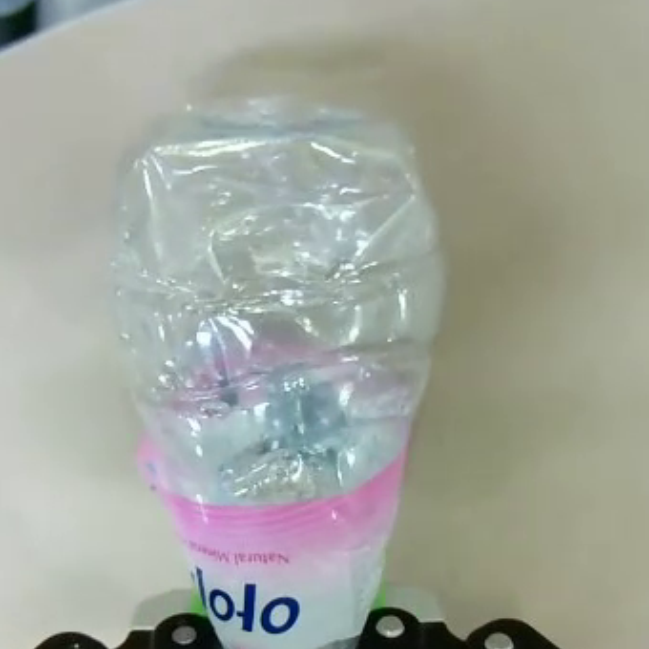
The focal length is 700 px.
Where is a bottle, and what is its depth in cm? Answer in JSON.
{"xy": [281, 281], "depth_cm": 9.4}
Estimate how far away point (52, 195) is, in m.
0.144
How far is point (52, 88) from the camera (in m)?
0.134
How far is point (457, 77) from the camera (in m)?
0.123
